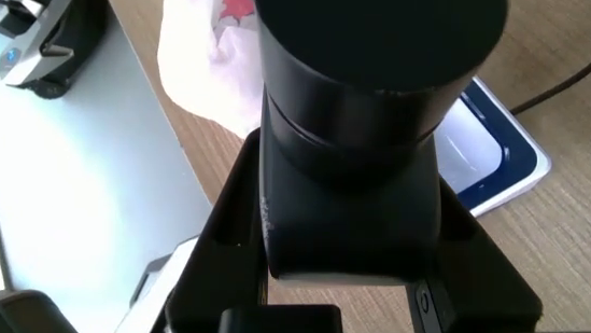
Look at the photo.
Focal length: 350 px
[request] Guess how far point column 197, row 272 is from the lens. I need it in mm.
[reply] 77mm
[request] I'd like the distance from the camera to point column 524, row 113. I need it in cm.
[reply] 25.7cm
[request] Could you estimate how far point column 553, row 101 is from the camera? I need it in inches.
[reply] 9.9in
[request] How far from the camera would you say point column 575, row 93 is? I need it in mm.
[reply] 245mm
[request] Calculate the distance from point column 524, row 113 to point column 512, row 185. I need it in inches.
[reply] 3.6in
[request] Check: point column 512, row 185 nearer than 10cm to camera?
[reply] no
